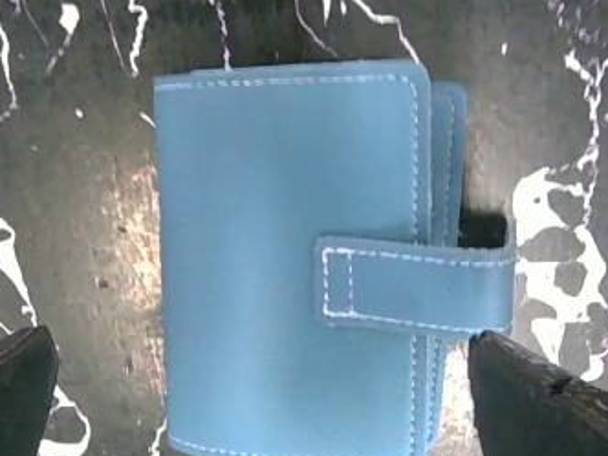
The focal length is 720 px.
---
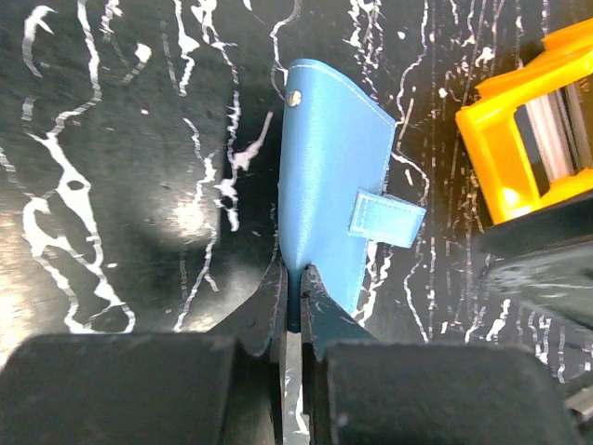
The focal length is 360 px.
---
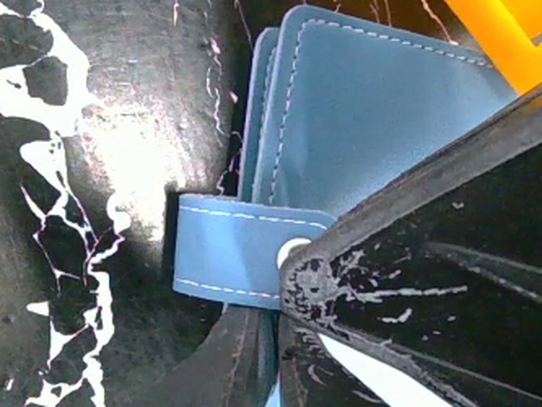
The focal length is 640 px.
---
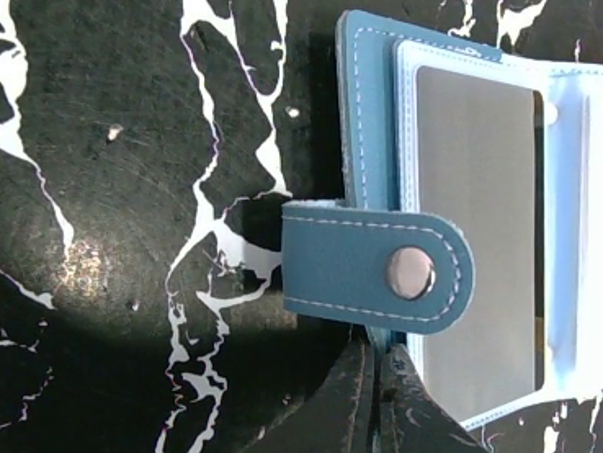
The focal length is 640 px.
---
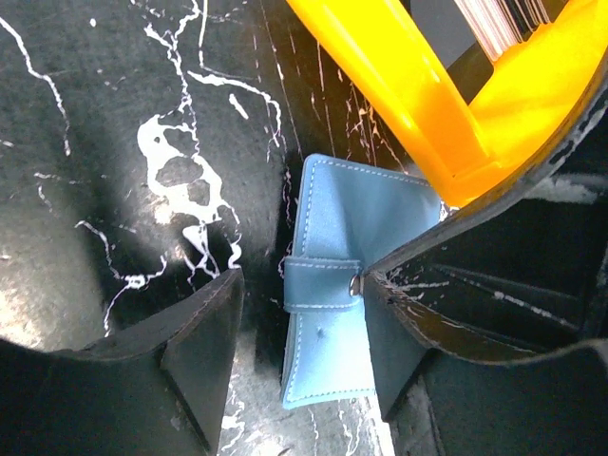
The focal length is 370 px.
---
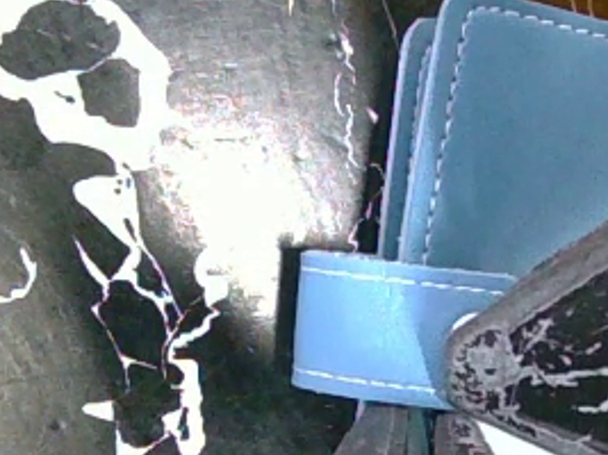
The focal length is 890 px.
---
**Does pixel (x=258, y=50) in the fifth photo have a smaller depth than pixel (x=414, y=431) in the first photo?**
yes

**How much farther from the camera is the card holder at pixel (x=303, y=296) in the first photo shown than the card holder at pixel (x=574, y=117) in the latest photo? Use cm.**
3.8 centimeters

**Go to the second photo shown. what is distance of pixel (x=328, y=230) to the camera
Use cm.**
about 15.6 centimeters

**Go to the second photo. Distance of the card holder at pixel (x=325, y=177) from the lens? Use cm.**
about 14.6 centimeters

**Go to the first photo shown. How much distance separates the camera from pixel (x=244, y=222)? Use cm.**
about 18.0 centimeters

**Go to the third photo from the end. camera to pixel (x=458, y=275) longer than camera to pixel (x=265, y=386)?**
no

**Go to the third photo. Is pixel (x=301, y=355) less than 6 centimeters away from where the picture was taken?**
no

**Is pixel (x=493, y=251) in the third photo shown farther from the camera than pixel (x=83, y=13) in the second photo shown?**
no

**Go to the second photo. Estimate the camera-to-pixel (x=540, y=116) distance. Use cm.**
about 27.4 centimeters

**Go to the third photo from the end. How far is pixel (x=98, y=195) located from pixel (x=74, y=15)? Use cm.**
about 3.3 centimeters

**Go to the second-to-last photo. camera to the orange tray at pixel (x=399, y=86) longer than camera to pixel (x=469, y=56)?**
no

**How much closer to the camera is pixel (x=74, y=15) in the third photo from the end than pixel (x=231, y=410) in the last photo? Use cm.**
2.8 centimeters

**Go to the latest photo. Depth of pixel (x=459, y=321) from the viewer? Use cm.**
about 13.2 centimeters

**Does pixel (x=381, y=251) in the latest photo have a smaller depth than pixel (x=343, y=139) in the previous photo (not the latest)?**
yes

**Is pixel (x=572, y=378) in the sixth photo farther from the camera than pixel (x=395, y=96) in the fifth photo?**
no

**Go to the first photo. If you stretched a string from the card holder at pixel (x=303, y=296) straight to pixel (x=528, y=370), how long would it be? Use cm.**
about 7.0 centimeters

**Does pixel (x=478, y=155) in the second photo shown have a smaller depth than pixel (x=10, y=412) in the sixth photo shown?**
no

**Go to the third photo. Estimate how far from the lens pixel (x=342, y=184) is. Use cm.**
about 14.6 centimeters

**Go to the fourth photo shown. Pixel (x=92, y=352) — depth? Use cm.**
about 12.5 centimeters

